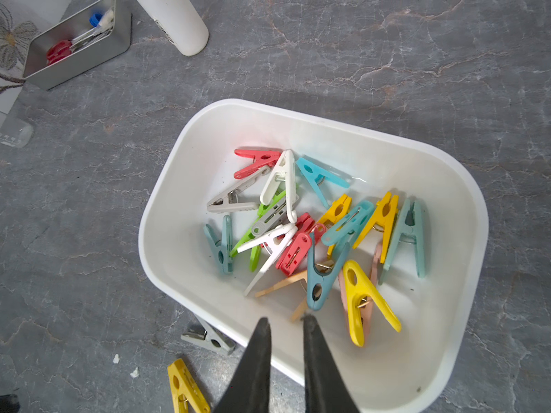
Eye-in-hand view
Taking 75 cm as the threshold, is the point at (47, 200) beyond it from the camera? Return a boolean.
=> false
